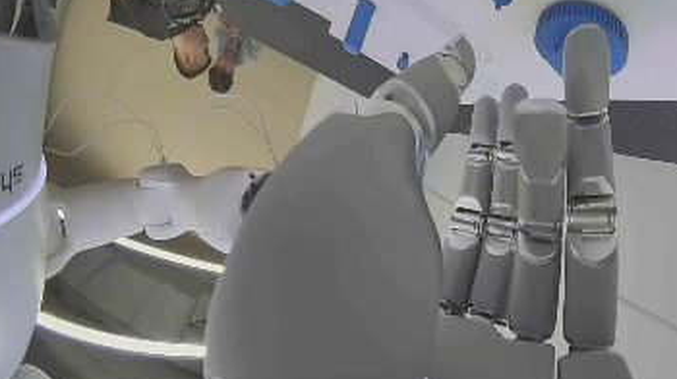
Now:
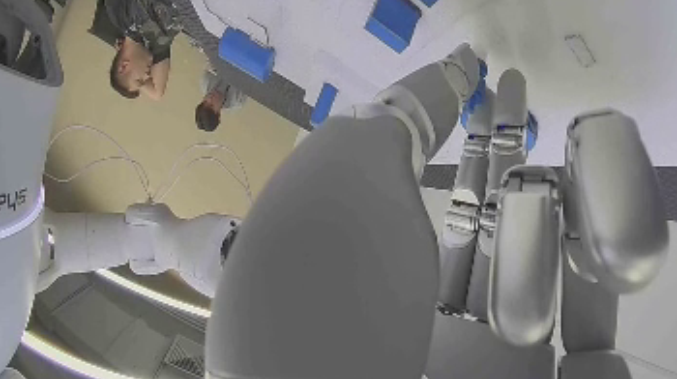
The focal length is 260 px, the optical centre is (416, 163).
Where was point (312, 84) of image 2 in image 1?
[343, 4]
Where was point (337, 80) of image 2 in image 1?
out of view
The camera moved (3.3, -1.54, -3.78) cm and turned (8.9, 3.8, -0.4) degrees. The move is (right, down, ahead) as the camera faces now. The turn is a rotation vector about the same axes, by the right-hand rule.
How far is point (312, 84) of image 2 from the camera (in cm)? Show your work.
Same point in image 1: (343, 4)
Lens distortion: too large to triangulate
Depth by eye: about 26.8 cm
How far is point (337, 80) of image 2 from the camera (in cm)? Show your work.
Same point in image 1: out of view, so can't triangulate
Depth by eye: about 22.9 cm
